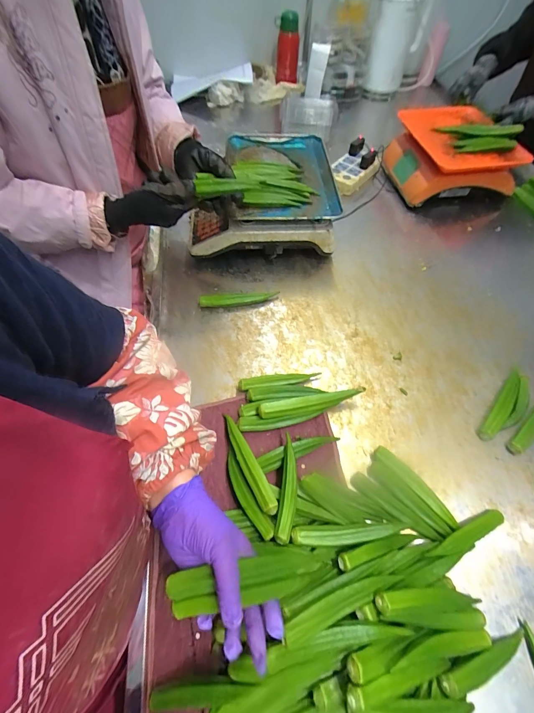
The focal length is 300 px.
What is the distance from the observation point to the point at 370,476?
0.44 m

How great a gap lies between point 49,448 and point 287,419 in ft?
1.13

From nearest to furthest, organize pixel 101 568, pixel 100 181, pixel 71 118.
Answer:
pixel 101 568, pixel 71 118, pixel 100 181

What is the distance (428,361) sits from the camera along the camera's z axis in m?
0.55

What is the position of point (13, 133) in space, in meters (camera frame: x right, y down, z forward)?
(-0.321, -0.282, 0.382)

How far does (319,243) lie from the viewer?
2.091 ft

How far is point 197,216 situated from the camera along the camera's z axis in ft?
2.22

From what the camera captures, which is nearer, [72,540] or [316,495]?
[72,540]

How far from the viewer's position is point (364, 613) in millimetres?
320

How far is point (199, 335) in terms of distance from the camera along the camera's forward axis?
1.883ft

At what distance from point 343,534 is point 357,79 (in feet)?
4.29

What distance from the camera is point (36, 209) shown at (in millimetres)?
411

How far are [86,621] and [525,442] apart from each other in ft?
1.95

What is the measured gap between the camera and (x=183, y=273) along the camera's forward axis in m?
0.64

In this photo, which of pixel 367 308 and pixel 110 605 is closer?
pixel 110 605

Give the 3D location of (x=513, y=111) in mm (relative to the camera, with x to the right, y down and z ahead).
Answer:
(673, -669, 823)

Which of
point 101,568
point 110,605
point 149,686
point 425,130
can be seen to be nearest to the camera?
point 101,568

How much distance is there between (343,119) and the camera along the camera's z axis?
1102 millimetres

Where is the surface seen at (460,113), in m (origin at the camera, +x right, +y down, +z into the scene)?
(0.482, -0.604, 0.750)

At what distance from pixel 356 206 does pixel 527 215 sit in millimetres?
433

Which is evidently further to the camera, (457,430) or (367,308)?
(367,308)

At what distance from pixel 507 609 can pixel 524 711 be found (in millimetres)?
89

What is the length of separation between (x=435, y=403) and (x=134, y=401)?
18.55 inches
